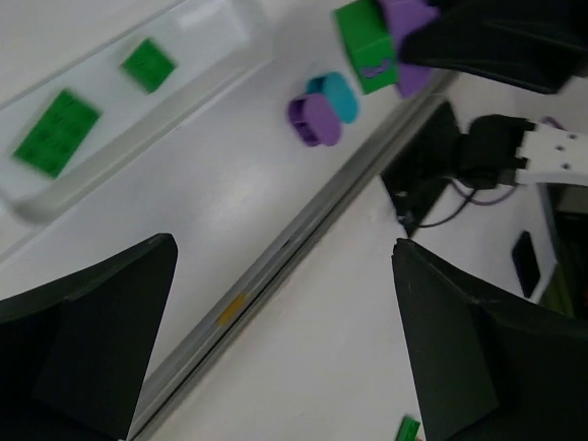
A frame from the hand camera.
<question>I'm curious, which is larger in real life, the purple lego located at [313, 118] or the small green brick located at [148, 65]?</question>
<answer>purple lego</answer>
<question>In the image, is the small green lego located at [410, 425] down or up with respect to the small green brick located at [148, 65]?</question>
<answer>down</answer>
<question>The purple lego located at [313, 118] is where the small green lego located at [410, 425] has to end up. Which way does it move, left or right?</question>
<answer>left</answer>
<question>For a robot that picked up the small green brick located at [148, 65], which way would it carry it to reach the purple lego located at [313, 118], left or right in the frame?</question>
<answer>right</answer>
<question>Ignoring left and right, is the purple lego located at [313, 118] up or down from the small green lego located at [410, 425] in the picture?</question>
<answer>up</answer>
